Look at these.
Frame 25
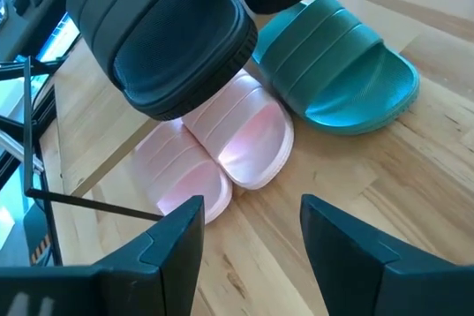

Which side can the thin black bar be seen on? left
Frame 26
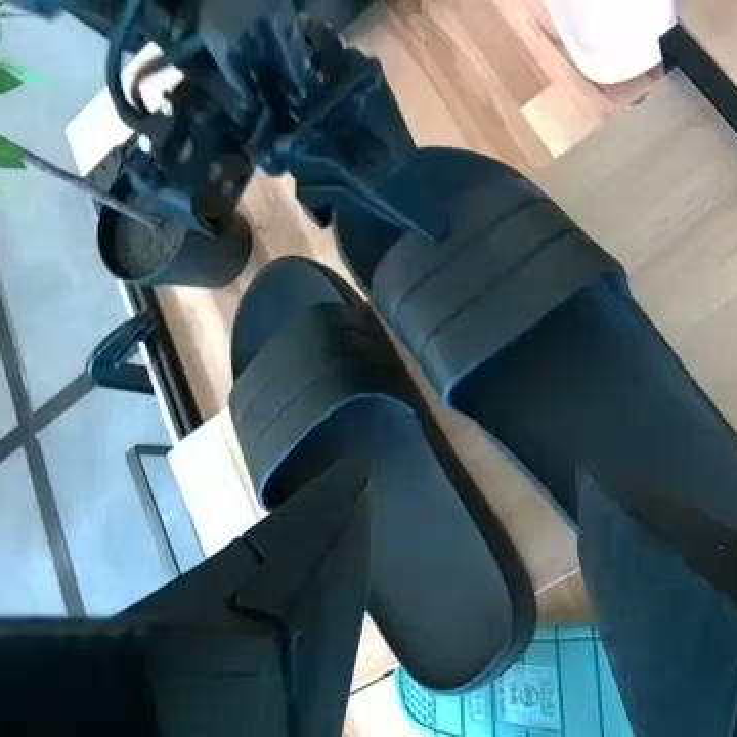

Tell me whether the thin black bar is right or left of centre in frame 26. right
